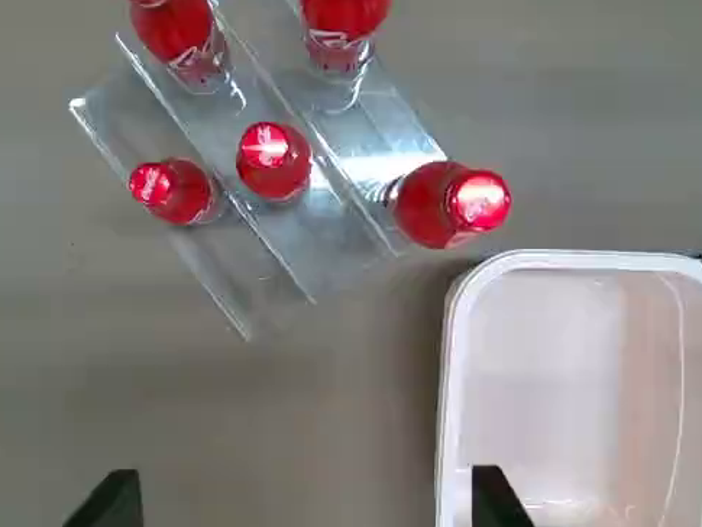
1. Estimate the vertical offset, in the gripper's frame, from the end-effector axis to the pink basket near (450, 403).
3.3 inches down
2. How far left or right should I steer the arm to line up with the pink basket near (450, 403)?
3.8 inches right
